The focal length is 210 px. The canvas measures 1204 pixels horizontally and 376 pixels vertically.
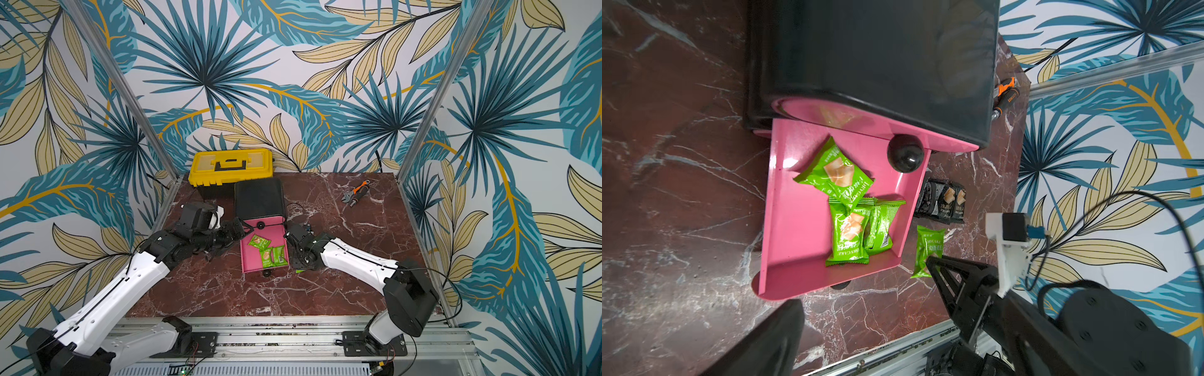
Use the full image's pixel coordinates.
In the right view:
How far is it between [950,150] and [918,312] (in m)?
0.343

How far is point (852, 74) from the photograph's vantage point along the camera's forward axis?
0.107 meters

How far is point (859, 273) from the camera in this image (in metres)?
0.257

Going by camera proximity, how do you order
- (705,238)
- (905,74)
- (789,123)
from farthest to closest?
(705,238)
(789,123)
(905,74)

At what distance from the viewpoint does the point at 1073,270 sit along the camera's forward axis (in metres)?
0.618

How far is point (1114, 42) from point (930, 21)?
721mm

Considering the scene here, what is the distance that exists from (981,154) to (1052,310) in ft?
1.658

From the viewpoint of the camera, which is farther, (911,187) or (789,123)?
(911,187)

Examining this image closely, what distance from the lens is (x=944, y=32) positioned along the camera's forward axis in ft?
0.482

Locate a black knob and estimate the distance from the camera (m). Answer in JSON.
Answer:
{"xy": [905, 156], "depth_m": 0.166}

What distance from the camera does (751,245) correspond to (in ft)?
0.772

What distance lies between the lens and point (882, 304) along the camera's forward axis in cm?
36.3

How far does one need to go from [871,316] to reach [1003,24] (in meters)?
0.712

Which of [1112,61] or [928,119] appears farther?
[1112,61]

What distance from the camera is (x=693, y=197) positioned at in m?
0.201

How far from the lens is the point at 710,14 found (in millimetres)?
201

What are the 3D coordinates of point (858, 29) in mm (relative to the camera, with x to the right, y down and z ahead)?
(-23, -76, 108)

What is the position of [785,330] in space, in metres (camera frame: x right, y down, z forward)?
(-0.045, 0.052, 0.082)
